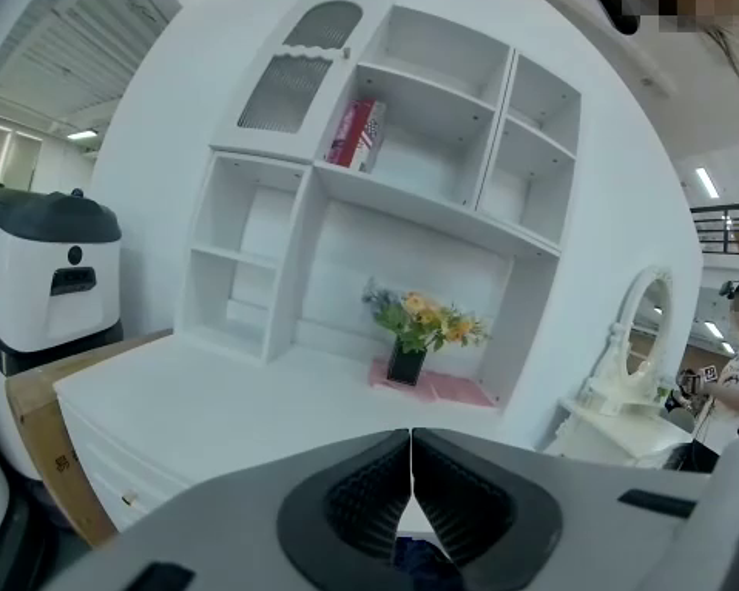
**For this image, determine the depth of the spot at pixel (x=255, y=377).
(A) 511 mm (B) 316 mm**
A

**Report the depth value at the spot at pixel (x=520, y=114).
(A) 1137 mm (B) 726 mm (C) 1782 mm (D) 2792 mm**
B

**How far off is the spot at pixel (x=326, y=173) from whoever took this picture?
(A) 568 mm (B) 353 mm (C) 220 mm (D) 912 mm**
A

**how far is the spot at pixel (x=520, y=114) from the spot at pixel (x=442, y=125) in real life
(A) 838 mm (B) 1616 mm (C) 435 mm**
C

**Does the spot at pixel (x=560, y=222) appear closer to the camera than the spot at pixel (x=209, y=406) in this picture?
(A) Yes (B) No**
B

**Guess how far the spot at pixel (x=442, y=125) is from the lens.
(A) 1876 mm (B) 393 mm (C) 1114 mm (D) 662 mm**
D

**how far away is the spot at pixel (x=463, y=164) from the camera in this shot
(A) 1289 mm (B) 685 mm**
B

